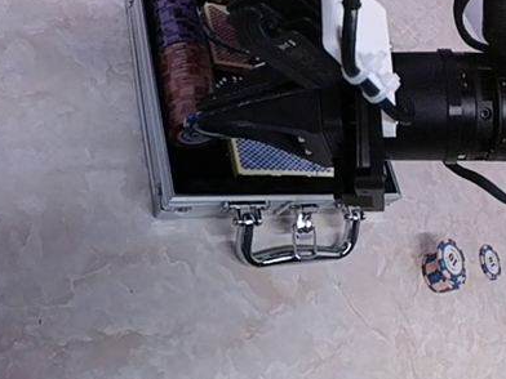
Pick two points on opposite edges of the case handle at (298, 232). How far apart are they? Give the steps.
True size ≈ 3.7 cm
Endpoints: (298, 261), (299, 209)
Size in the image = sqrt((299 - 298)^2 + (261 - 209)^2) = 52 px
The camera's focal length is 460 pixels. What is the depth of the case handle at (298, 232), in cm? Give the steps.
Depth = focal length * true size / size in the image = 460 * 3.7 / 52 = 32.7 cm
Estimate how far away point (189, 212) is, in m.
0.296
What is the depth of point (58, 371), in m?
0.244
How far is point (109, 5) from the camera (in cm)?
34.8
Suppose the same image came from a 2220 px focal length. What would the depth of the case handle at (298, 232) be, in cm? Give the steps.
Depth = focal length * true size / size in the image = 2220 * 3.7 / 52 = 158.0 cm
